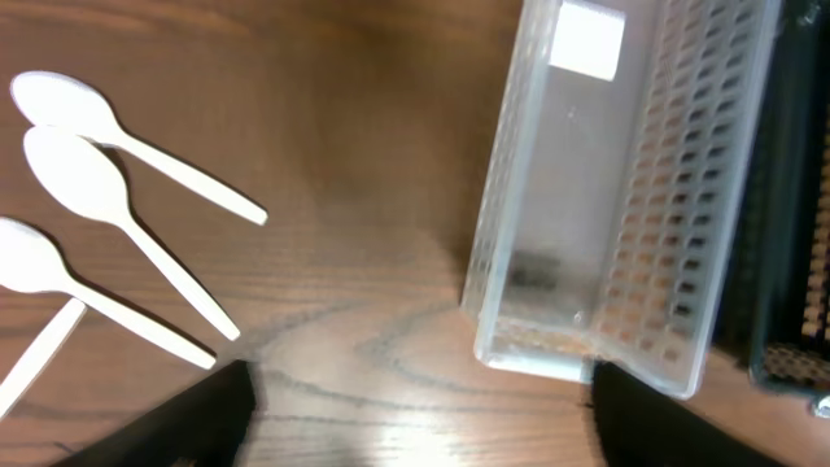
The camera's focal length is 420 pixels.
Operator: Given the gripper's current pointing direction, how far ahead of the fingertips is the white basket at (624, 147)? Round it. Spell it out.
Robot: twenty-four centimetres
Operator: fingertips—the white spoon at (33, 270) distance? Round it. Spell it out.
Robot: twenty-eight centimetres
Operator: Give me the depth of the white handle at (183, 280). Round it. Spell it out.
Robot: twenty-seven centimetres
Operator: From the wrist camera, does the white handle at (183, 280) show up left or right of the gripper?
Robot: left
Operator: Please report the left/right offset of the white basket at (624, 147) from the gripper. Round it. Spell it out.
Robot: right fifteen centimetres
